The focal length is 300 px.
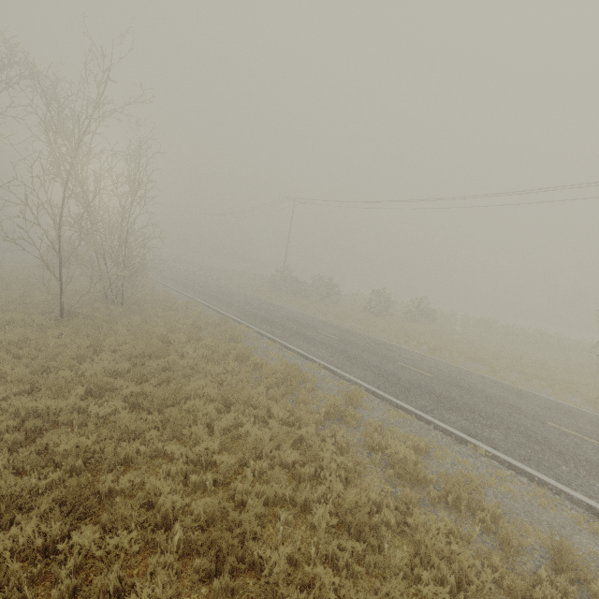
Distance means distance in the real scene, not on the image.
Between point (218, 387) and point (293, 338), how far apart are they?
280 inches

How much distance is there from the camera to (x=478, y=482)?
22.1 ft

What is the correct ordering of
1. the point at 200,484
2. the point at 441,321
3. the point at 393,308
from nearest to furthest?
the point at 200,484
the point at 441,321
the point at 393,308

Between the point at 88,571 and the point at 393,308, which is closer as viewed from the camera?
the point at 88,571

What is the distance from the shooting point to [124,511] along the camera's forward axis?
455 centimetres

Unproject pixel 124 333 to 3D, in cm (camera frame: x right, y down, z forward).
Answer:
(-803, 157, 1378)

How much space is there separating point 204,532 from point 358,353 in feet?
37.2

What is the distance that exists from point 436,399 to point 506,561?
6.06 m

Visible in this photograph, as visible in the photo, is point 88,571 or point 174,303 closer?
point 88,571

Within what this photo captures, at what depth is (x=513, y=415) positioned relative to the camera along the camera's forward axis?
10.4 metres

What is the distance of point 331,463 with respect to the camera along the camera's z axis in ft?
21.5

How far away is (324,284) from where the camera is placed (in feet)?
110

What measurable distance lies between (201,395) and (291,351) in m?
6.49

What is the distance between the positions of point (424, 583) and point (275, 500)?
2757mm

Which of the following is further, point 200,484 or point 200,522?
point 200,484

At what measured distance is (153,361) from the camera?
11.7 metres

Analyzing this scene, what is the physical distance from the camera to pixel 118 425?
6.87m

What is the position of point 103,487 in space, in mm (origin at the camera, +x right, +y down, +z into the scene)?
(-3573, 3419, 5457)

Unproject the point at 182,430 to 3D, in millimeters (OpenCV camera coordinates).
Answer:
(-2834, 3176, 7285)

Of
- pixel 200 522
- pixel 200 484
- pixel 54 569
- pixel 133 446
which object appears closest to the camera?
pixel 54 569

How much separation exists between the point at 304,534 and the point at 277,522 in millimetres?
521

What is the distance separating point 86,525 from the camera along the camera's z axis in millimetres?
4914
